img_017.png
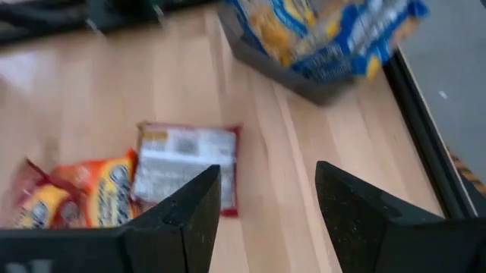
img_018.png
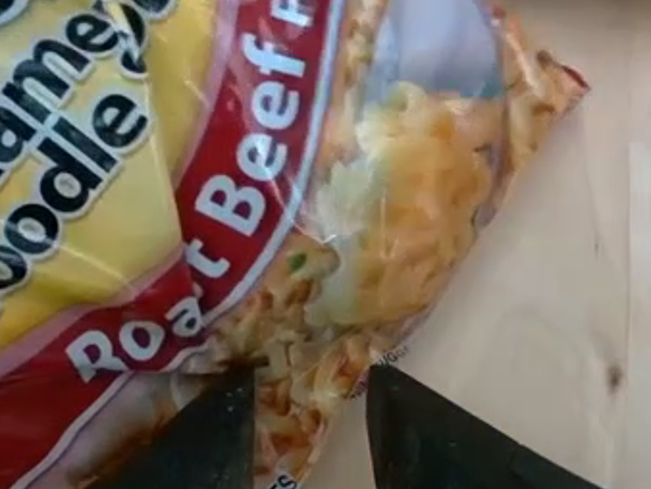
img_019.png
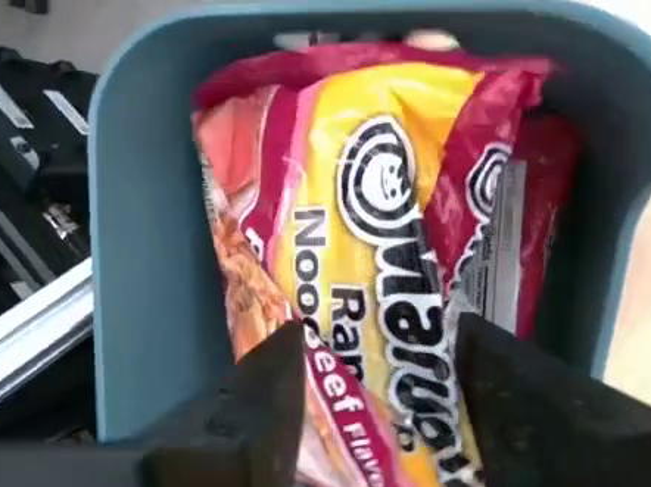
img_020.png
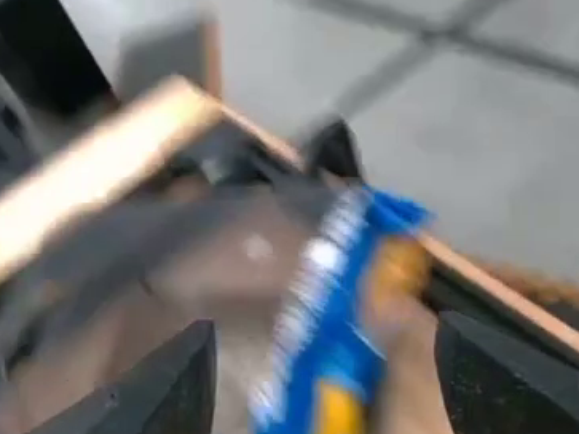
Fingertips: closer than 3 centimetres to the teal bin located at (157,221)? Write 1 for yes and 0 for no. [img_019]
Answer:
0
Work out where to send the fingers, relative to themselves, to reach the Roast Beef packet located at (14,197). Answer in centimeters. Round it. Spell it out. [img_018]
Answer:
four centimetres to the left, four centimetres up, two centimetres back
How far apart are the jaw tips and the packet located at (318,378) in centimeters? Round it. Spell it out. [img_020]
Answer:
six centimetres
